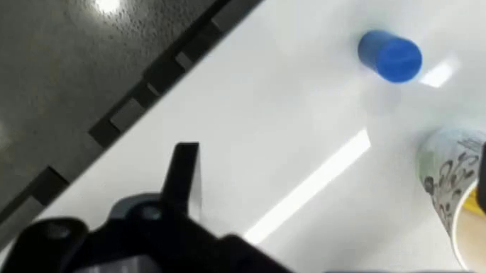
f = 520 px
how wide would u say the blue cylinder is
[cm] ~2.8 cm
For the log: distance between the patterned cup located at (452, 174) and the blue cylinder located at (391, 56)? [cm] ~8.3 cm
